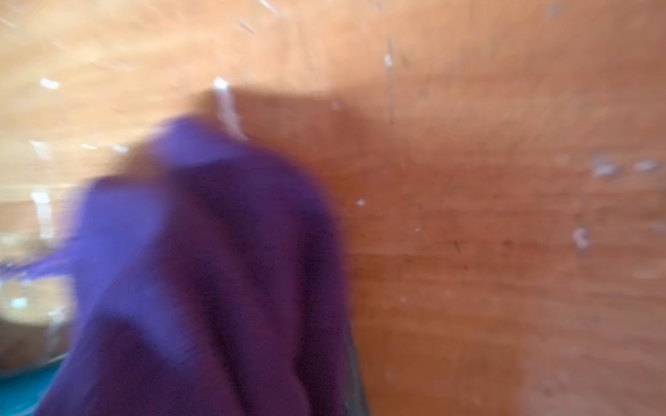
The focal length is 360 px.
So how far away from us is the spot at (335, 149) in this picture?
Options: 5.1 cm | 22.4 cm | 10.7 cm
10.7 cm
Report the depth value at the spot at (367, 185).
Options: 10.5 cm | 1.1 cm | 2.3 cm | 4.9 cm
10.5 cm
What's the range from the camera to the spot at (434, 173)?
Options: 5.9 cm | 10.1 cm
10.1 cm
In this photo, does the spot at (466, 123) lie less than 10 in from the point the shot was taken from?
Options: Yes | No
Yes
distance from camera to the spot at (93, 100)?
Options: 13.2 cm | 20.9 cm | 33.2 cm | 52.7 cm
13.2 cm
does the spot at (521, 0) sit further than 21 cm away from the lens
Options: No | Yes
No
